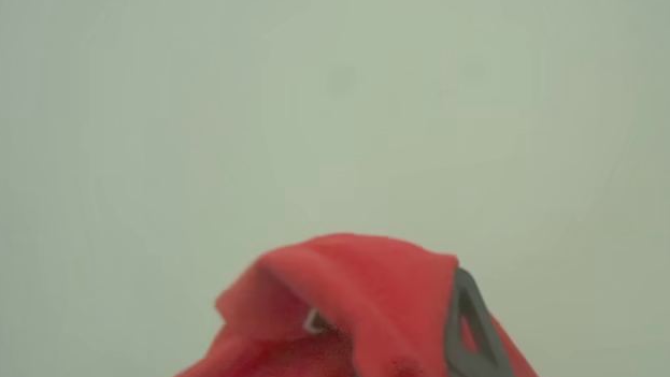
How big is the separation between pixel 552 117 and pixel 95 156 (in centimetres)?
52.8

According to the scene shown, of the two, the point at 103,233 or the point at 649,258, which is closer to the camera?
the point at 649,258

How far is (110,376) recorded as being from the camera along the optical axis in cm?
73.7

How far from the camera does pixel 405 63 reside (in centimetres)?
51.4

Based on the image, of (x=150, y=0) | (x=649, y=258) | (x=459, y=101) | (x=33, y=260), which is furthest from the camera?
(x=33, y=260)

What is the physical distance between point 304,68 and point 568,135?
10.40 inches

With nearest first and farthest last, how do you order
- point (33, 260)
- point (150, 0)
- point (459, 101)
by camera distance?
point (459, 101) < point (150, 0) < point (33, 260)

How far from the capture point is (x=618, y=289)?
0.44 m

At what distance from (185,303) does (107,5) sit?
336mm

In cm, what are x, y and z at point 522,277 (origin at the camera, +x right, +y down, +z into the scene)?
(17.6, 8.2, 47.9)

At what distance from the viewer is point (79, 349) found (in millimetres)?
758

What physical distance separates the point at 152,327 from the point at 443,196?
0.41 metres

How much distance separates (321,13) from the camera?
54.8 centimetres

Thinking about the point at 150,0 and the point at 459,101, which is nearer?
the point at 459,101

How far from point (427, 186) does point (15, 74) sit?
53.3 cm

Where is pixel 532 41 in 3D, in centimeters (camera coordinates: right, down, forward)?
(17.0, -13.0, 45.8)

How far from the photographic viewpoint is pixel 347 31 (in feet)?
1.76

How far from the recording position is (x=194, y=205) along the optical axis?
2.127ft

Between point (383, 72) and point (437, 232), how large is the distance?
0.16 meters

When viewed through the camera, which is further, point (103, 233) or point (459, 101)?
point (103, 233)

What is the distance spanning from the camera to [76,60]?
698 millimetres

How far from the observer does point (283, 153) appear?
586 millimetres

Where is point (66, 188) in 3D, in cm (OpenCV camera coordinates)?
(-32.0, 0.4, 73.5)
